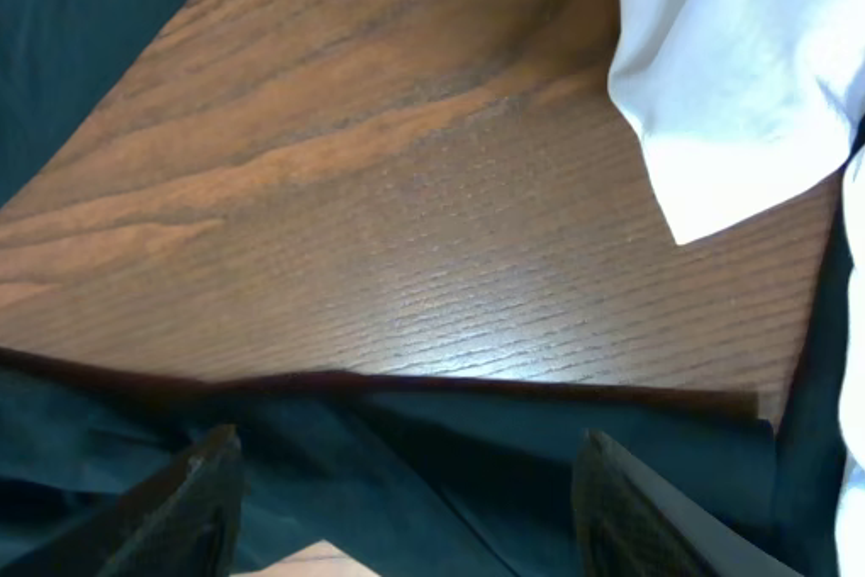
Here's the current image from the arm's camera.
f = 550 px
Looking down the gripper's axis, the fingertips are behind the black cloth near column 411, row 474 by 97 millimetres.
